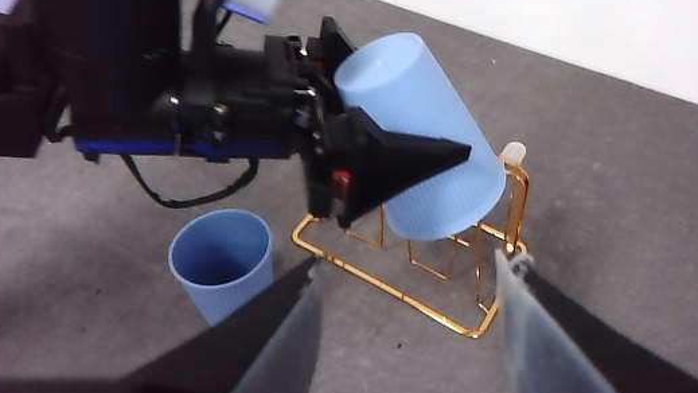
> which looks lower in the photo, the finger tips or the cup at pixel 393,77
the finger tips
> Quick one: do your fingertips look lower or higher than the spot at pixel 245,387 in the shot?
higher
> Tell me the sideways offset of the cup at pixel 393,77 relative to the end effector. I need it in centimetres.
left 1.4
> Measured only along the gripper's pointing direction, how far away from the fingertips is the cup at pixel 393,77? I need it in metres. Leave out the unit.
0.204
